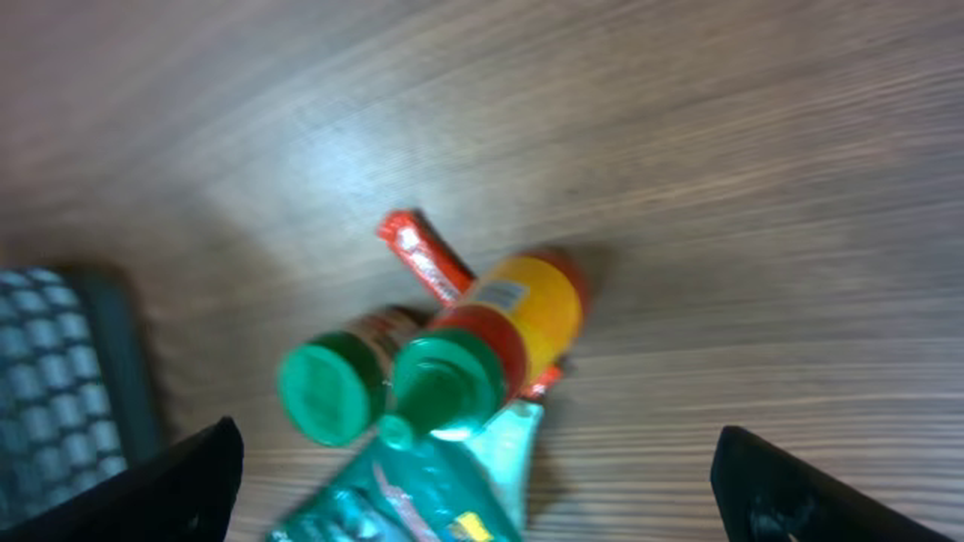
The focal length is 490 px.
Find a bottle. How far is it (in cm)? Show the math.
Position in the image: (493, 341)
Edge pixels: (443, 313), (516, 393)
Apparent size = √((516 - 443)² + (393 - 313)²) = 108 px
True size ≈ 4.1 cm
Distance = focal length × true size / apparent size = 490 × 4.1 / 108 = 18.6 cm
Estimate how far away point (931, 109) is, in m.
0.226
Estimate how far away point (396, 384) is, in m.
0.177
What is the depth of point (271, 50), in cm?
35.2
